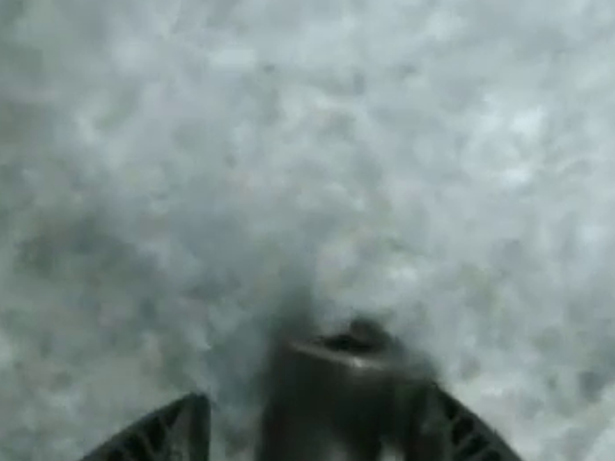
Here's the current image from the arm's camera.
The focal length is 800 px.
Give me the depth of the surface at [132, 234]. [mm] 137 mm
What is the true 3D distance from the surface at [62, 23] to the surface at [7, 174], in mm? 27 mm
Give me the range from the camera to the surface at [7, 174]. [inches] 5.3 in
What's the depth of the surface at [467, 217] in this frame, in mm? 133 mm
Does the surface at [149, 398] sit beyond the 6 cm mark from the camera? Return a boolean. true
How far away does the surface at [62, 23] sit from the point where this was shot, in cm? 13.1 cm
